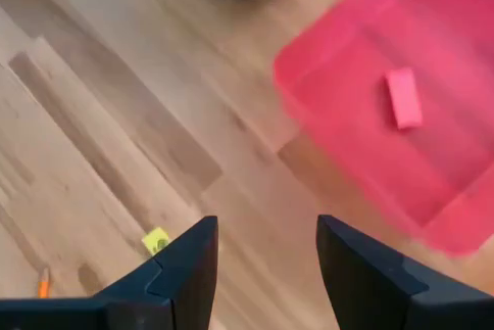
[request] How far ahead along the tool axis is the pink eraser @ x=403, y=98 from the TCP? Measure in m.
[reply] 0.20 m
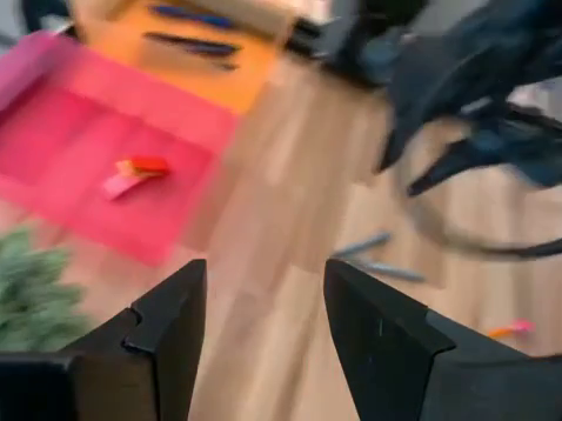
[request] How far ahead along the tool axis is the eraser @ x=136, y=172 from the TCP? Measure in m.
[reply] 0.31 m
